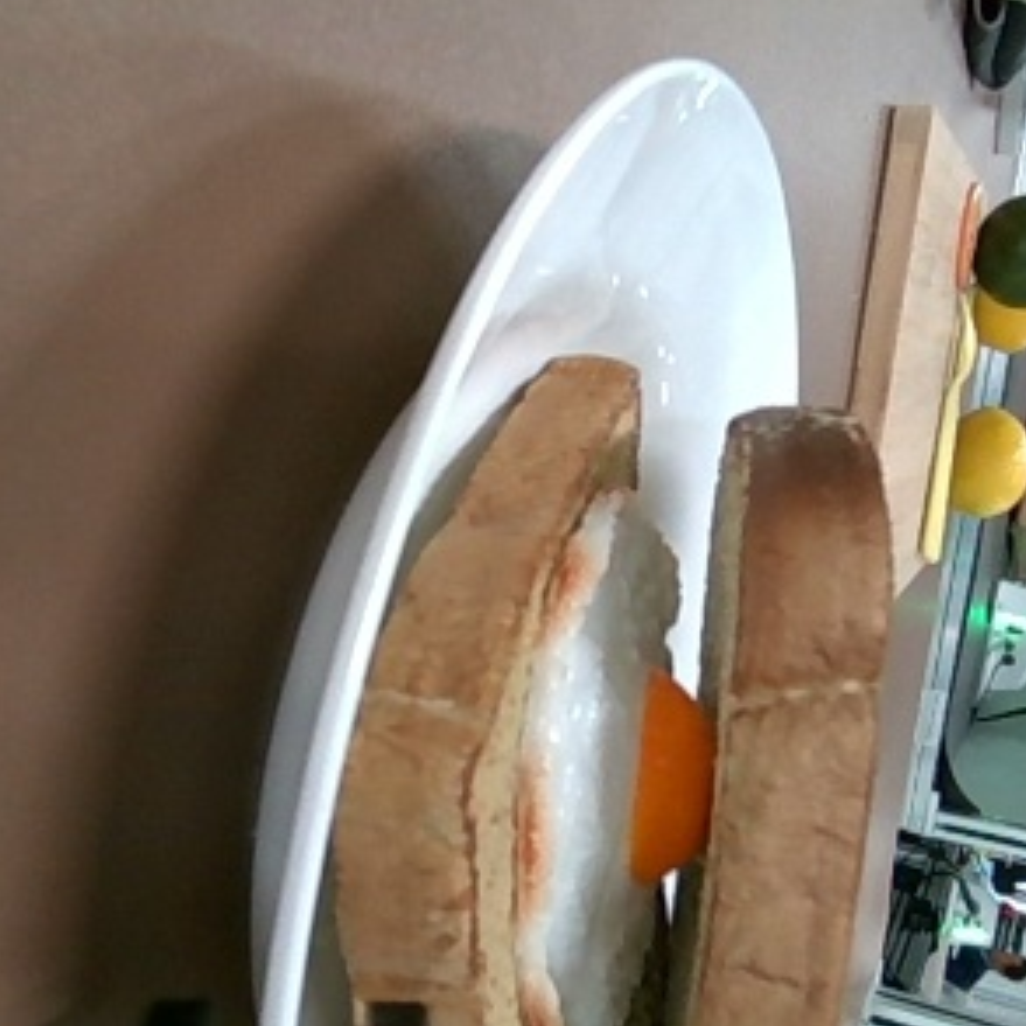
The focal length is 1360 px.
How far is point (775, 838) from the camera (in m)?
0.179
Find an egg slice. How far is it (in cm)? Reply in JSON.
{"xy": [586, 912], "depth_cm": 19.9}
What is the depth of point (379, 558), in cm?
12.6
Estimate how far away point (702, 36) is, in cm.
31.1
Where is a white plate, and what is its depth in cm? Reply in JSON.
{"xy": [639, 253], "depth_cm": 22.5}
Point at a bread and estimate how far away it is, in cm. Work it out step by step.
Pixel: (803, 544)
Edges: (717, 813), (867, 827)
Apparent size = sqrt((867 - 717)**2 + (827 - 813)**2) = 151 px
Actual size ~ 1.9 cm
Depth = focal length * actual size / apparent size = 1360 * 1.9 / 151 = 17.1 cm
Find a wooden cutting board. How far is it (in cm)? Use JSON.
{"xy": [912, 306], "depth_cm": 61.6}
